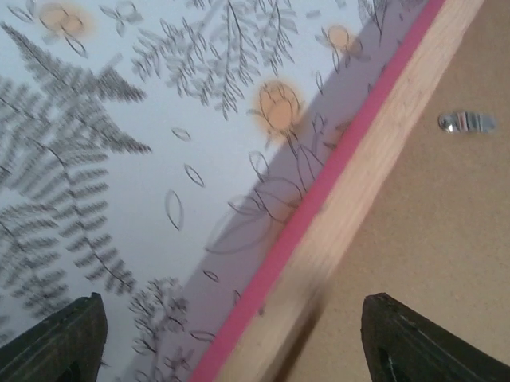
Q1. How far must I push the gripper forward so the fingertips line up with the small metal clip? A rough figure will do. Write numbers in words.
A1. Eight centimetres.

Q2. How far left or right of the fingertips is the small metal clip? A rough figure will do. Write numbers in words.
A2. Right ten centimetres.

Q3. How far is the small metal clip displaced vertically from the end effector's aim, in the end effector frame? A rough figure will do. Write numbers in words.
A3. Up four centimetres.

